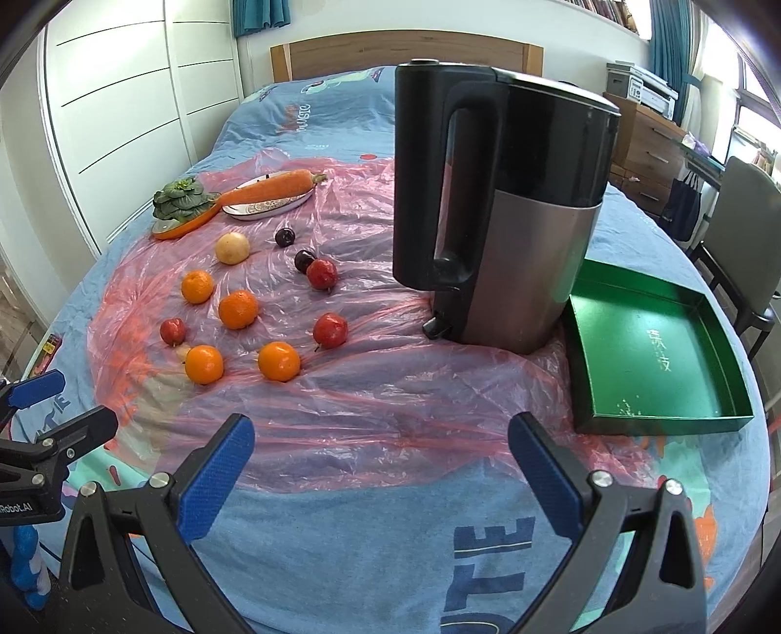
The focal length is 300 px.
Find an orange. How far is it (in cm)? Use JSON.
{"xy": [277, 357], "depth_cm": 25.3}
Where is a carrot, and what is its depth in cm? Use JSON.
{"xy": [291, 183], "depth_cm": 47.6}
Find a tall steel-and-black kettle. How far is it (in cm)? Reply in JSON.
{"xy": [503, 157], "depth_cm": 15.0}
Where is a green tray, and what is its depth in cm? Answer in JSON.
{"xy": [619, 368], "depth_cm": 23.6}
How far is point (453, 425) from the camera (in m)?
0.216
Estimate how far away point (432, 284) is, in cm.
20.0
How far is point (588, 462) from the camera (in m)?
0.176
